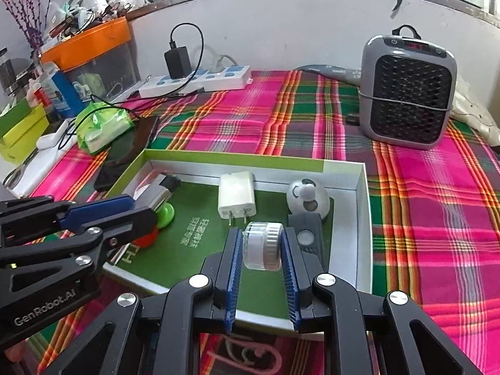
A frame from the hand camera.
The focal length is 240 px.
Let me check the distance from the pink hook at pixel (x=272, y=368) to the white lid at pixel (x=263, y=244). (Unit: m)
They're about 0.086m apart.
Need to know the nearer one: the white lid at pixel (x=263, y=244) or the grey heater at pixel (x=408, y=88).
The white lid.
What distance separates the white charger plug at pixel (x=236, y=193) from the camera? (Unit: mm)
208mm or so.
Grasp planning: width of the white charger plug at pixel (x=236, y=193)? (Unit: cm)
Looks like 3.2cm.
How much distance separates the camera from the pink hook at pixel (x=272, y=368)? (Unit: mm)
Somewhere near 112mm.
